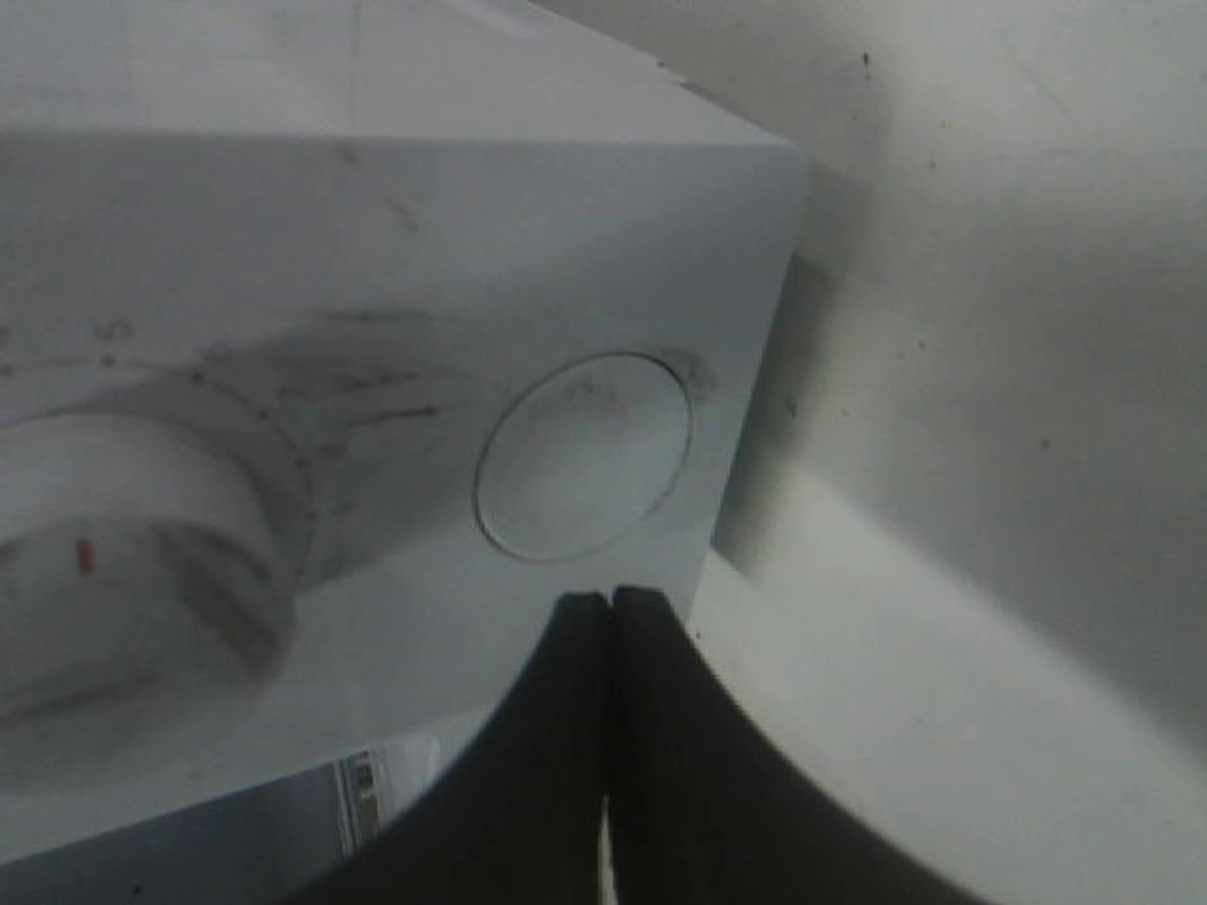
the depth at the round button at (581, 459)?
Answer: ~0.14 metres
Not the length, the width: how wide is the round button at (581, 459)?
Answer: ~0.04 metres
